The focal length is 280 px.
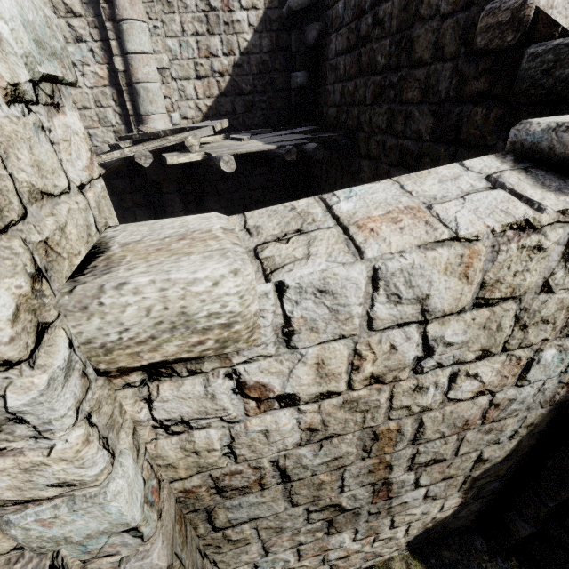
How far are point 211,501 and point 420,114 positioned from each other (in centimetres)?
540

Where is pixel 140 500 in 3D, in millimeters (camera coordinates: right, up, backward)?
(-690, -1040, -1366)

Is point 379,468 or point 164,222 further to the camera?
point 379,468

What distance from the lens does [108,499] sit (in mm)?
1161

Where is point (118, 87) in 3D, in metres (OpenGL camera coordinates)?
(-4.63, 5.50, -7.95)

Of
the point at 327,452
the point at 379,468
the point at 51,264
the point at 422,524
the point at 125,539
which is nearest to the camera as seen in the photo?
the point at 51,264

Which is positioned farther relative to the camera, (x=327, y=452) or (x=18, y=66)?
(x=327, y=452)

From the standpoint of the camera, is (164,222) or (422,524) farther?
(422,524)

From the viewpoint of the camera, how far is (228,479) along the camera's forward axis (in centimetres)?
201

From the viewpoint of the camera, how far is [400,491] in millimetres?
2871

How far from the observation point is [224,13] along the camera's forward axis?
7688mm

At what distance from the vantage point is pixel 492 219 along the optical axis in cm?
142

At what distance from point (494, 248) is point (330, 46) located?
25.0 ft

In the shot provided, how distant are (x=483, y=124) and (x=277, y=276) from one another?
12.2 feet

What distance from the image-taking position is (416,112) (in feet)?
14.4

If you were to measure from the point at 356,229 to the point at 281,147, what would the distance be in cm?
478

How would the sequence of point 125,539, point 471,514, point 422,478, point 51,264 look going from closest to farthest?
1. point 51,264
2. point 125,539
3. point 422,478
4. point 471,514

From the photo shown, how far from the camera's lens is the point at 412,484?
285cm

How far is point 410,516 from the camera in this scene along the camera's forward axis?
131 inches

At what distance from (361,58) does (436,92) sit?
2.44 m

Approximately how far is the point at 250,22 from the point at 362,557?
465 inches

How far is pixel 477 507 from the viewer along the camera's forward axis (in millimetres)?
3795

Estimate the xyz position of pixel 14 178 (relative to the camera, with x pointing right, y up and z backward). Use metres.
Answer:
(-0.89, 0.35, -0.93)
